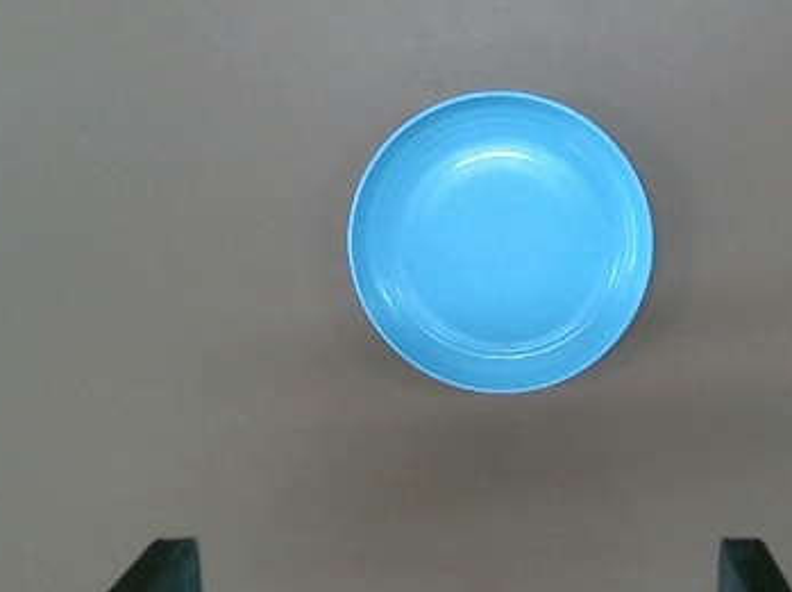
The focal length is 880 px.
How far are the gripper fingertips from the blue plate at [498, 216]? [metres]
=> 0.428
